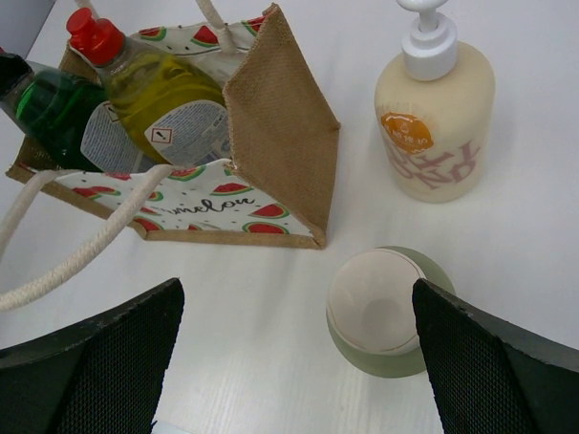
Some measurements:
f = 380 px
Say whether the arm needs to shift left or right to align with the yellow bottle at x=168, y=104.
left

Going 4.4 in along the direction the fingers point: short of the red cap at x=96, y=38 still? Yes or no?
yes

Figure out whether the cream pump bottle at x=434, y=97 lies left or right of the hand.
right

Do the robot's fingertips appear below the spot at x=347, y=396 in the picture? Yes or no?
no

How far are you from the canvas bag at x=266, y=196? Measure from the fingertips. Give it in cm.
13.6 cm

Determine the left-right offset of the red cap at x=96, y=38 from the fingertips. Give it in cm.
13.5 cm to the left

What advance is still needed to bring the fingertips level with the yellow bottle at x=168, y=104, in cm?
19.2 cm

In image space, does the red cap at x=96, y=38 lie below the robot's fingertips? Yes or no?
no

